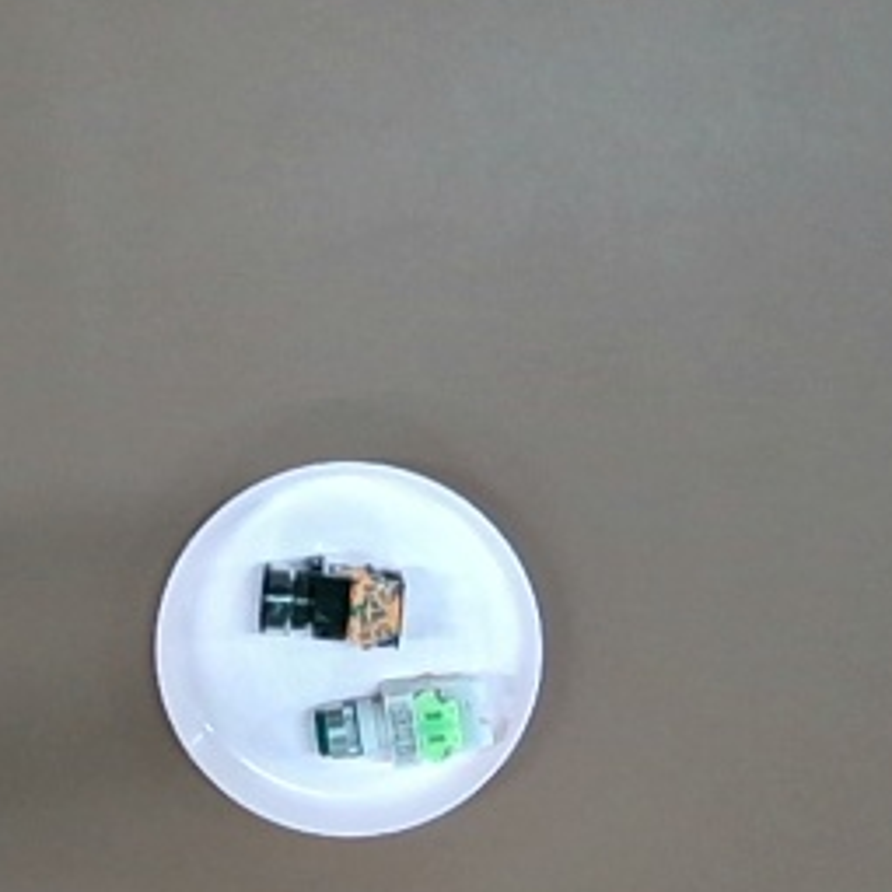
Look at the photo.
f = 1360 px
the white plate width across (centimeters)	19
the white plate camera range (centimeters)	66
